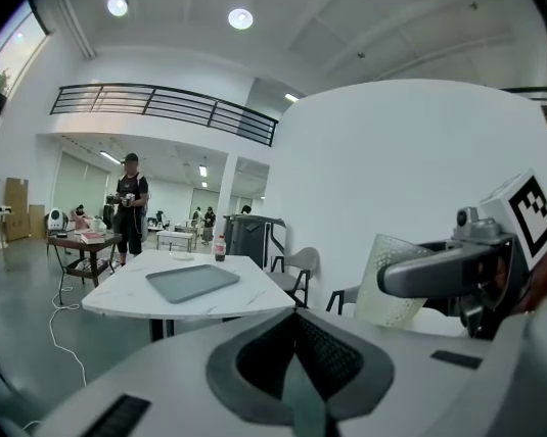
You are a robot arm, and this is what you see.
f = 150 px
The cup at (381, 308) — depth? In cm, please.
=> 11.8
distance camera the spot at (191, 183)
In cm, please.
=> 573.4
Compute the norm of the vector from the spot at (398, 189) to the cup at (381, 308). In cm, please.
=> 122.8
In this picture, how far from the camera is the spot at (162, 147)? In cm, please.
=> 325.0
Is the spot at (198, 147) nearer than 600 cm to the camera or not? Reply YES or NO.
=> YES
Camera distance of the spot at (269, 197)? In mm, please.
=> 3175
